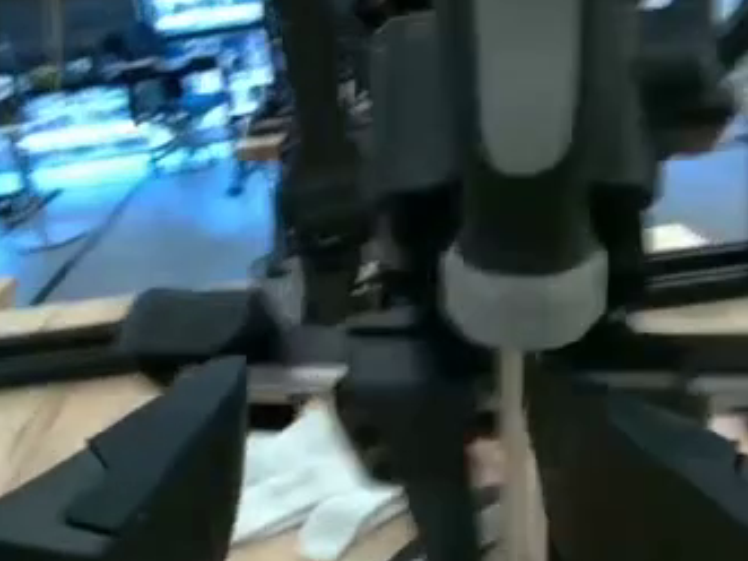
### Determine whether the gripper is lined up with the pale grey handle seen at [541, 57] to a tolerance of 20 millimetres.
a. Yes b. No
b. No

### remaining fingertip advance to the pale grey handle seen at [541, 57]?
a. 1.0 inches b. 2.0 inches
a. 1.0 inches

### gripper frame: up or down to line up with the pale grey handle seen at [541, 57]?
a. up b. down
a. up

